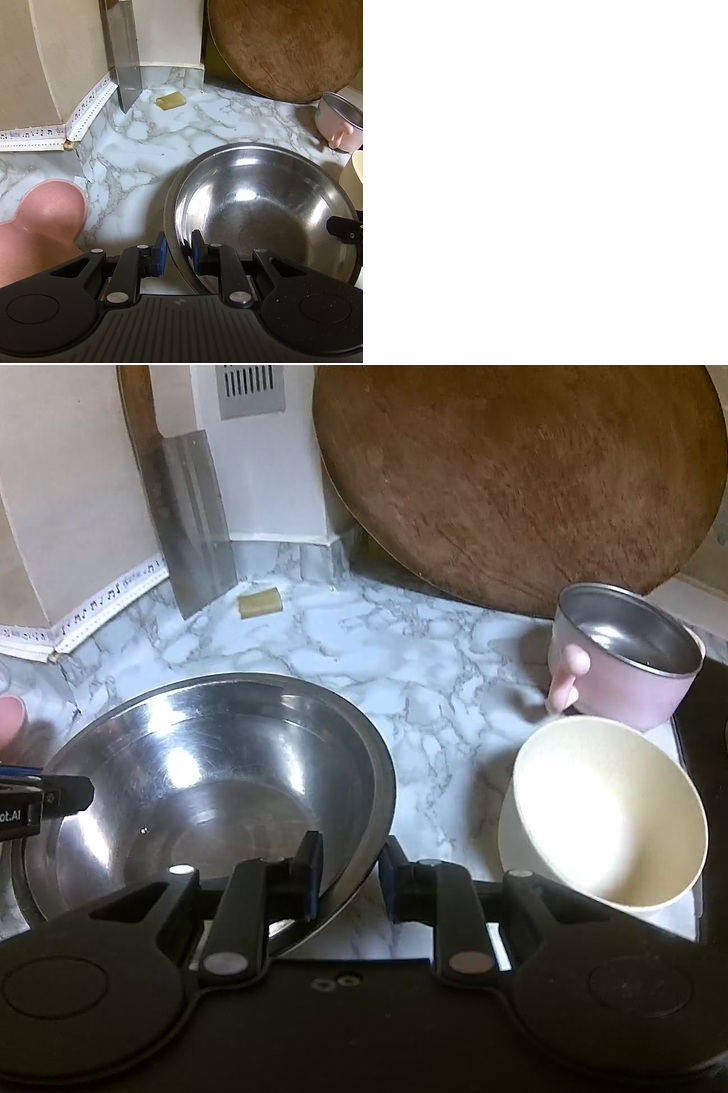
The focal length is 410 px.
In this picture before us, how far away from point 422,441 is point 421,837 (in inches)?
12.82

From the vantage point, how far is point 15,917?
17.6cm

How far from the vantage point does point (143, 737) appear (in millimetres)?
209

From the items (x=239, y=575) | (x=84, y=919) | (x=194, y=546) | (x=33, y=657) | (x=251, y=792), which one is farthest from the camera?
(x=239, y=575)

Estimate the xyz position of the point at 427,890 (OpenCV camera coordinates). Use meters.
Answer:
(0.015, 0.038, 0.094)

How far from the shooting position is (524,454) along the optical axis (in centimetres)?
28.7

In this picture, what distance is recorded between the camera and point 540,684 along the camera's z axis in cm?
32.8

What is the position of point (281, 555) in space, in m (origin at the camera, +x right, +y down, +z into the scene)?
(-0.092, -0.199, 0.439)

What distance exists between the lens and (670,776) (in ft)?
0.617

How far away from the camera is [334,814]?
0.187 meters

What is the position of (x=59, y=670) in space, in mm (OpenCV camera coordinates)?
(-262, -54, 289)

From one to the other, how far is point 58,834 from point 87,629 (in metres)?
0.231

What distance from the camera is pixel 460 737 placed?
0.286m

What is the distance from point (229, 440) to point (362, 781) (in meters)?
0.414

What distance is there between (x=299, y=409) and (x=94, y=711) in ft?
1.146

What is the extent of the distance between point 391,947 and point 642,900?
0.135m

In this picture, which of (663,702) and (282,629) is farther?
(282,629)

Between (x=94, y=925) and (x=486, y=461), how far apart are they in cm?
39.9

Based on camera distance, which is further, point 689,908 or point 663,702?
point 663,702

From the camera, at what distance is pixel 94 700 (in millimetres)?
327

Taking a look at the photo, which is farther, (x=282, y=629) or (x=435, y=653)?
(x=282, y=629)

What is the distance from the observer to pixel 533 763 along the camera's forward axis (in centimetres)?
20.7

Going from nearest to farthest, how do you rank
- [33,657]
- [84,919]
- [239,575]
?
[84,919] < [33,657] < [239,575]
